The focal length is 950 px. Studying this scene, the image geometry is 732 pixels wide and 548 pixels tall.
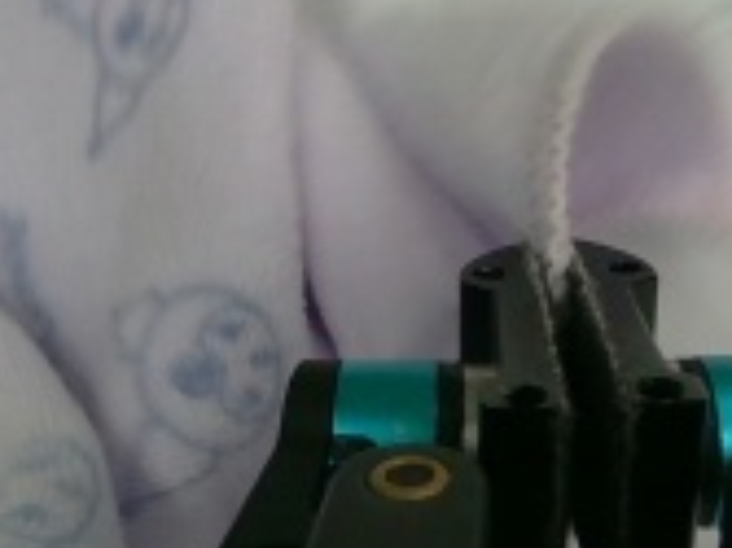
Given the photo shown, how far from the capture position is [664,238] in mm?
158

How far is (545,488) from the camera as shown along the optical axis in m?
0.082

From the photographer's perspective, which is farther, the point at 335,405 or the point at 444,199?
the point at 444,199

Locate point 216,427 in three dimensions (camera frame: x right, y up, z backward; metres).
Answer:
(-0.021, -0.022, -0.136)

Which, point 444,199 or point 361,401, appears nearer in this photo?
point 361,401

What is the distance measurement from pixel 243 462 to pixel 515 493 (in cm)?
6.0

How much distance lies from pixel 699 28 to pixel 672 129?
0.081ft

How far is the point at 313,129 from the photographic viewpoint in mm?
163

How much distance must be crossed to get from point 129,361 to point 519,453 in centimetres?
7.9

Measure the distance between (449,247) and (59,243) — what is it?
63 millimetres

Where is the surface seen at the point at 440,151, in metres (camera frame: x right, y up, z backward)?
(0.012, 0.019, -0.150)

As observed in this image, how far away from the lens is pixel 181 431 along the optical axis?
0.137m

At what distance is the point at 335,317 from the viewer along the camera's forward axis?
0.147 meters

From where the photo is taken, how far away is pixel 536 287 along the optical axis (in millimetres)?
109

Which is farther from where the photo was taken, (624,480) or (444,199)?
(444,199)

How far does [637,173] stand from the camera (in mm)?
160

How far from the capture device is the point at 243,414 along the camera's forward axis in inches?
5.37

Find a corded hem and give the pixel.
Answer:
(554, 146)
